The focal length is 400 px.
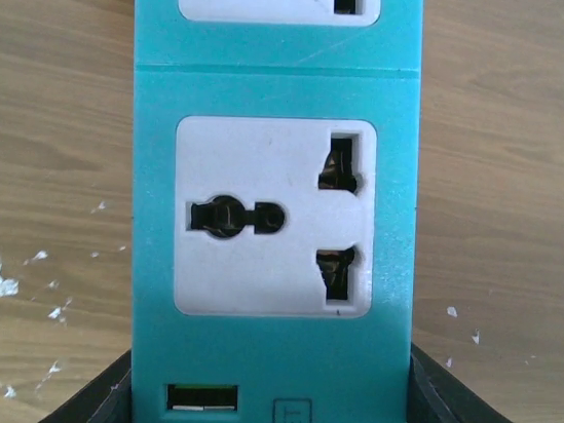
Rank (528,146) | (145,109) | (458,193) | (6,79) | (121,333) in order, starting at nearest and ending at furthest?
1. (145,109)
2. (121,333)
3. (6,79)
4. (458,193)
5. (528,146)

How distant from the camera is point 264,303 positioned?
75mm

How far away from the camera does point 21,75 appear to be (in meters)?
0.245

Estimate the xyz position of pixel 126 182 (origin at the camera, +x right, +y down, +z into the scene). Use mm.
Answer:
(-93, -18, 239)

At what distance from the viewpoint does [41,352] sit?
0.648 feet

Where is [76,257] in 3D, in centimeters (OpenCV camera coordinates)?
(-11.4, 2.5, 21.7)

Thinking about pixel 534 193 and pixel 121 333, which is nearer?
pixel 121 333

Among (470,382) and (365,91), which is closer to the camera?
(365,91)

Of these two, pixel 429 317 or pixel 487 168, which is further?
pixel 487 168

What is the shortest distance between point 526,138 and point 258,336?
33.6 centimetres

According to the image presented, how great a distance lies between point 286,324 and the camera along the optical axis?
75mm

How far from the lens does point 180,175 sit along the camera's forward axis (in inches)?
2.89

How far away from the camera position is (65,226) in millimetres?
221

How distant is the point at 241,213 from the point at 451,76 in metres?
0.316

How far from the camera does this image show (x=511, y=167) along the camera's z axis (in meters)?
0.316

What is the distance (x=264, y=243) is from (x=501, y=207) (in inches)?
11.01

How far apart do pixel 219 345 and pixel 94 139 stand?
209mm

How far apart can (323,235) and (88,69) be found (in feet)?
0.805

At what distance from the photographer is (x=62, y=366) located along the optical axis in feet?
0.648

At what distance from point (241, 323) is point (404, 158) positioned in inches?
1.73

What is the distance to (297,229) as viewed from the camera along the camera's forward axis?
0.246 ft

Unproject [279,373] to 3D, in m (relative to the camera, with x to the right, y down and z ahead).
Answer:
(0.000, 0.031, 0.075)

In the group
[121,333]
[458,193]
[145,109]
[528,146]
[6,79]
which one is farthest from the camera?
[528,146]
